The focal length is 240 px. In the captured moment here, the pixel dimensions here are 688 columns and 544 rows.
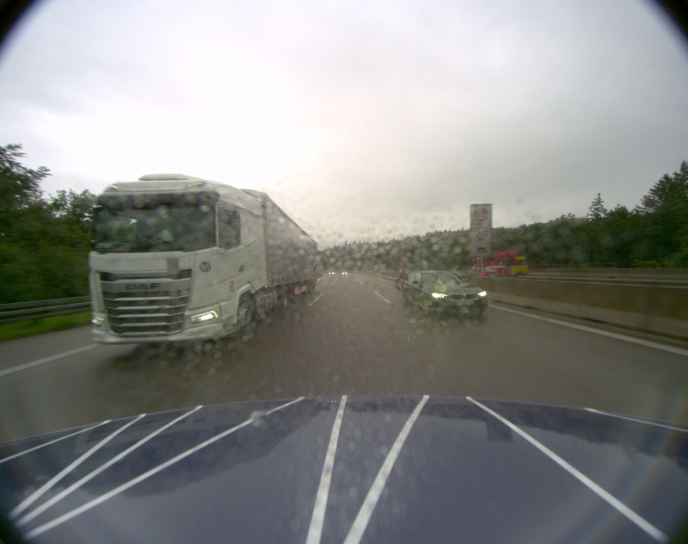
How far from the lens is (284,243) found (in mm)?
9665

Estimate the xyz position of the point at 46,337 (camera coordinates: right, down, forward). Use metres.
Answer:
(-8.75, 1.83, 7.07)

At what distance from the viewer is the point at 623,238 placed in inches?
2193

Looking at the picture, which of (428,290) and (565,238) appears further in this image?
(565,238)

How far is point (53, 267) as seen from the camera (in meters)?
11.8

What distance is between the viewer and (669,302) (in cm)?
494

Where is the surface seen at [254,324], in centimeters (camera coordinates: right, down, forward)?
(-245, 135, 653)

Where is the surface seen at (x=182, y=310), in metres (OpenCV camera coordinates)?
(-3.03, 0.66, 4.48)

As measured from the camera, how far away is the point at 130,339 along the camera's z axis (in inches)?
178

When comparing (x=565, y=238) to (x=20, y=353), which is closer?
(x=20, y=353)

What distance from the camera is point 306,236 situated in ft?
49.3

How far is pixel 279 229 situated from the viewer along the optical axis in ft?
29.9

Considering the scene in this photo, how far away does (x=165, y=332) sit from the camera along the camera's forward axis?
14.5 feet

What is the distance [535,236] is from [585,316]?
65.0 metres

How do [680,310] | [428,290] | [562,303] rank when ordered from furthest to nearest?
[428,290] > [562,303] > [680,310]

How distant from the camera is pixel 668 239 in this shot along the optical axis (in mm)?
48419

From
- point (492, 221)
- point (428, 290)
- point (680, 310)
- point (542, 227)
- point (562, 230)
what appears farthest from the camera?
point (542, 227)

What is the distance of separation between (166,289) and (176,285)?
202 mm

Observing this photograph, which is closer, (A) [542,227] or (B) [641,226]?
(B) [641,226]

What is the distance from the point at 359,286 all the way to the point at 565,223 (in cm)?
5463

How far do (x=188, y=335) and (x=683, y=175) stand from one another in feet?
368

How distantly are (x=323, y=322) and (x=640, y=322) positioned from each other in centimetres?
783

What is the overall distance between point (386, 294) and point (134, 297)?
1345 centimetres
